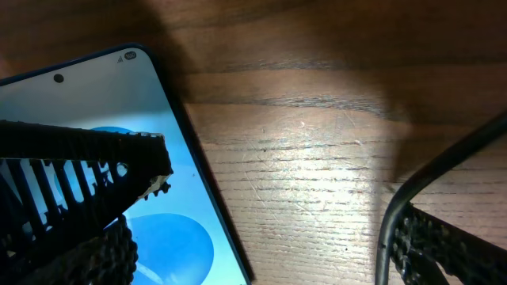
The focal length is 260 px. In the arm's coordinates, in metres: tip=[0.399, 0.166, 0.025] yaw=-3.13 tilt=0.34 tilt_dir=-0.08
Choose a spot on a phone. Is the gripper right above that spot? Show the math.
Phone: at (99, 92)
Spot straight below the gripper: (274, 188)
Error right in the picture ≈ -0.091 m
Error up in the picture ≈ 0.042 m
Picture right, in the arm's axes = (cos(yaw), sin(yaw)) = (cos(-3.13), sin(-3.13)) = (-1.000, -0.012)
Picture up, in the arm's axes = (-sin(yaw), cos(yaw)) = (0.012, -1.000)
Move = error right · picture right + error up · picture up = -0.091 · (-1.000, -0.012) + 0.042 · (0.012, -1.000) = (0.092, -0.041) m
New position = tip + move = (0.399, 0.166) + (0.092, -0.041) = (0.491, 0.125) m
Length of the move = √(0.092² + (-0.041)²) = 0.101 m
Lined up (within 0.02 m)? 0.101 ≥ 0.02, so no
